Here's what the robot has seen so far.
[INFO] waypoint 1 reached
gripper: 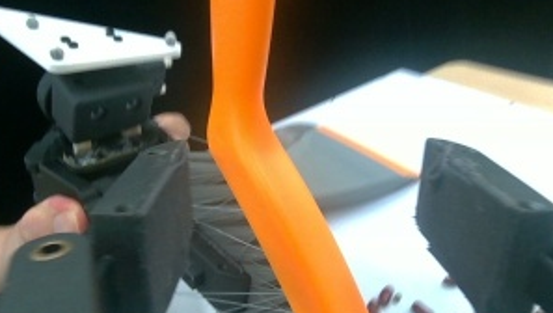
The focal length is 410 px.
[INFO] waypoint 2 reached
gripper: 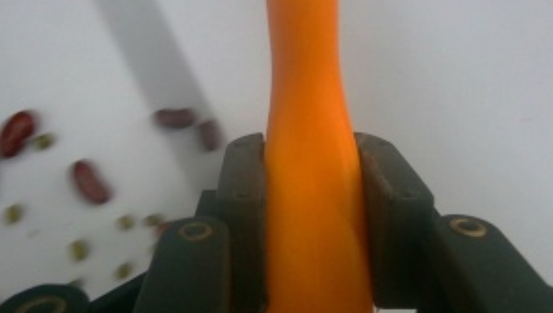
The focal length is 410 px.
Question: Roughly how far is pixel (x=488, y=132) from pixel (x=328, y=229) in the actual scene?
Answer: 138 mm

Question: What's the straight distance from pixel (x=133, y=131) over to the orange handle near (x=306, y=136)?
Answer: 80 mm

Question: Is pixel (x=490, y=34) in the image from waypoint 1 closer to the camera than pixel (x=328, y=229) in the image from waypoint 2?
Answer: no

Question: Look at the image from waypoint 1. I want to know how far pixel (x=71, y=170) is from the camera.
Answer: 199 mm

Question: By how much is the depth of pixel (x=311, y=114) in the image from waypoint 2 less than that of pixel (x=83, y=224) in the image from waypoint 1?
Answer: 94 mm

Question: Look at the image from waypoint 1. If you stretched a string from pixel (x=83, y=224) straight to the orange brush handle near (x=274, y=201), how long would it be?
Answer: 136 mm

